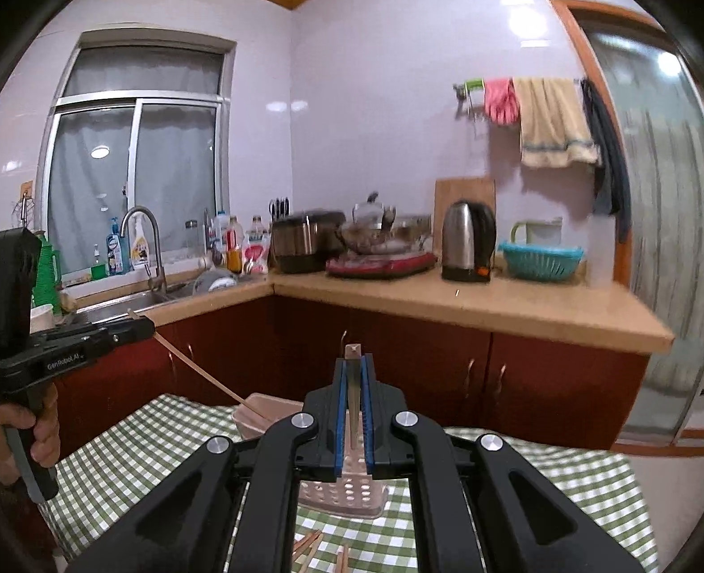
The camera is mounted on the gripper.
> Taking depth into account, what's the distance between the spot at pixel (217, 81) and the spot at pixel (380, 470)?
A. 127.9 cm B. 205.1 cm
B
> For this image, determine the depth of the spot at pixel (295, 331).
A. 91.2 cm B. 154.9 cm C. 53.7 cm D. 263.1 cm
A
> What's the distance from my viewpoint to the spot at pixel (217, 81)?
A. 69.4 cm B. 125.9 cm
B
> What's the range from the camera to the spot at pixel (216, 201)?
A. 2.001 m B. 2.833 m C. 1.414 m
C
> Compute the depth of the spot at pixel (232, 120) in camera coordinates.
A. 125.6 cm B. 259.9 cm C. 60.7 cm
A
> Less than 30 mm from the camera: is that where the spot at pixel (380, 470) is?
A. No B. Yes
A
